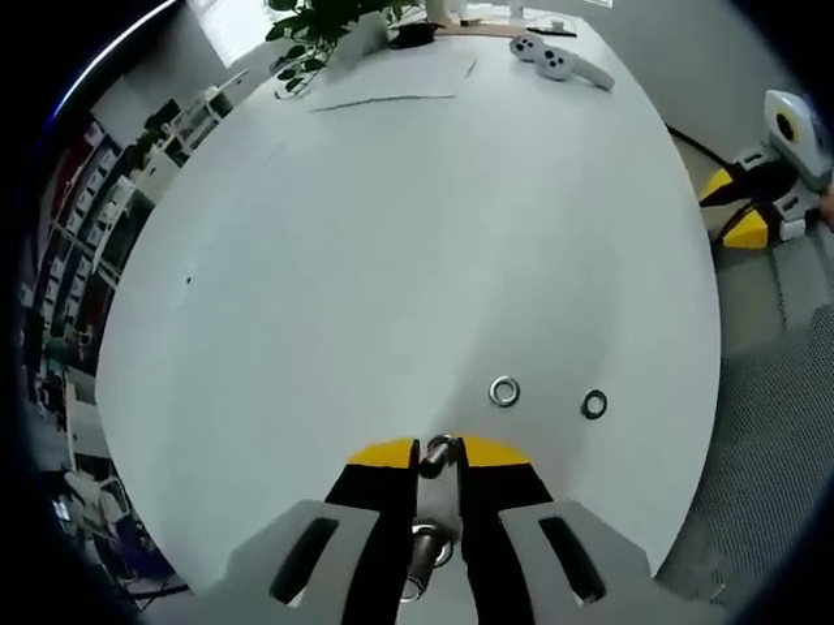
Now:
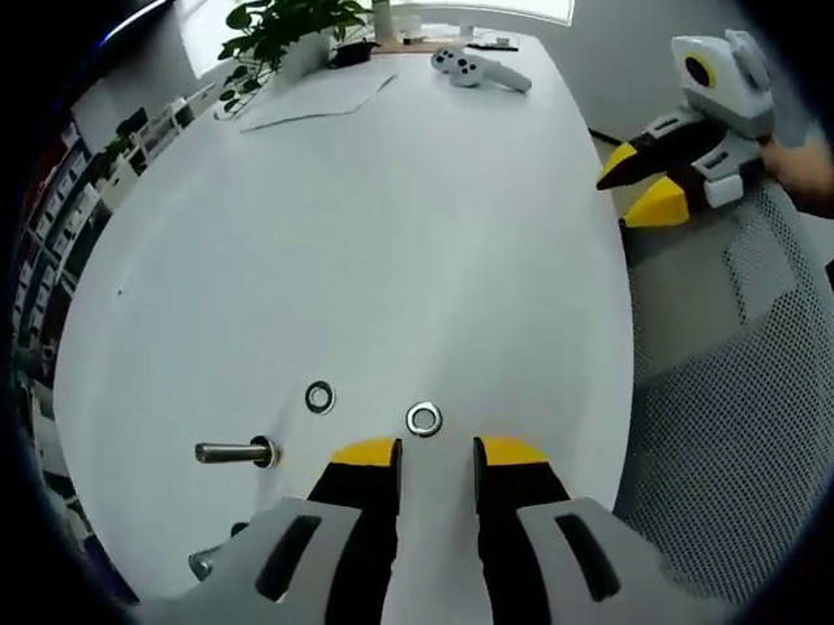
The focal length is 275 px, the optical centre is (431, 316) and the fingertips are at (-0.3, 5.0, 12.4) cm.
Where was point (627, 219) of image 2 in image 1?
[725, 240]
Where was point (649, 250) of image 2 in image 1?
[728, 256]
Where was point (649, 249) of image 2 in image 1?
[728, 255]
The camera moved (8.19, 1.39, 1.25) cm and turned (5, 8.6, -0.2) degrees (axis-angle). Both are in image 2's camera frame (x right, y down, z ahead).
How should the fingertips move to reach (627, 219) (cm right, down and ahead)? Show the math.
In image 1: (725, 240)
Lens distortion: too large to triangulate
Depth by eye ≈ 14.0 cm
Right of the camera ≈ 13.0 cm
Down from the camera ≈ -6.5 cm
From the fingertips = (right, down, depth) − fingertips = (13.0, -6.5, 14.0) − (-0.3, 5.0, 12.4) = (13.3, -11.5, 1.6) cm
Between the fingers? no
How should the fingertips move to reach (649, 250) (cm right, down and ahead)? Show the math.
In image 1: (728, 256)
Lens distortion: too large to triangulate
Depth by eye ≈ 17.7 cm
Right of the camera ≈ 18.8 cm
Down from the camera ≈ -5.7 cm
From the fingertips = (right, down, depth) − fingertips = (18.8, -5.7, 17.7) − (-0.3, 5.0, 12.4) = (19.1, -10.7, 5.3) cm
Between the fingers? no
